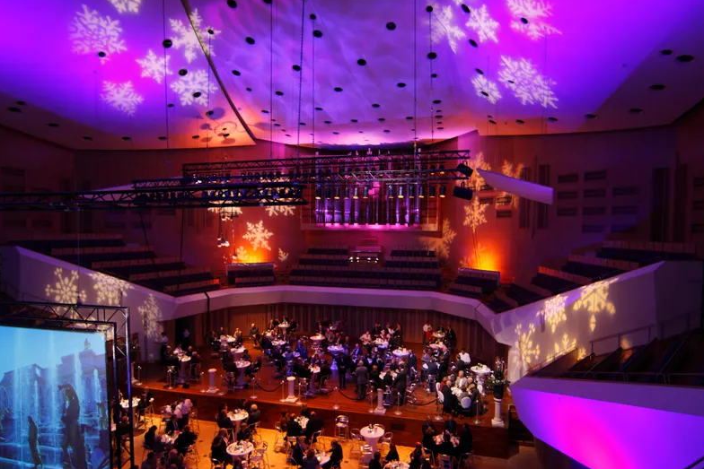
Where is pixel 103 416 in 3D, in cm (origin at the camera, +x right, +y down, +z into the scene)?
(-333, 246, 640)

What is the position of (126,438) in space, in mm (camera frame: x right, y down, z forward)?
(-4586, 4181, 9655)

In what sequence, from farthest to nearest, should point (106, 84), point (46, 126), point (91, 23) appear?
point (46, 126) → point (106, 84) → point (91, 23)

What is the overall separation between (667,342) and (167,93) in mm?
12917

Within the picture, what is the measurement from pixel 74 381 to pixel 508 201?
12508 millimetres

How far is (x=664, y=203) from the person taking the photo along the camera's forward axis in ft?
38.3

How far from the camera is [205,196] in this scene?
9359 millimetres

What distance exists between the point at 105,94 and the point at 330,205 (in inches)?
349

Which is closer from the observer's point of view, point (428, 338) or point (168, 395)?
point (168, 395)

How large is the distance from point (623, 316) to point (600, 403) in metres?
3.41

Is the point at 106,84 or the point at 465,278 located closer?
the point at 106,84

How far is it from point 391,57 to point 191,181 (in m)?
5.30

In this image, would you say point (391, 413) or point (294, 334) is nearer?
point (391, 413)

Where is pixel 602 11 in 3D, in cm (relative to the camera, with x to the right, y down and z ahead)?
(375, -333, 717)

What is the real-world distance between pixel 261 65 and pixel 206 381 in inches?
320

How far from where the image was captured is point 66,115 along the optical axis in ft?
45.4

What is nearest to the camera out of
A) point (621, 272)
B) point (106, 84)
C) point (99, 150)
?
point (621, 272)

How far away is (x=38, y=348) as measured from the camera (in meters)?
6.60

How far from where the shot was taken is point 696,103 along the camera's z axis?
401 inches

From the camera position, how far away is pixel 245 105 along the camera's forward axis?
14.6m

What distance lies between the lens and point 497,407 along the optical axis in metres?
9.07

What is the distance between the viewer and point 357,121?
14987 mm

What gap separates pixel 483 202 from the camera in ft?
52.1
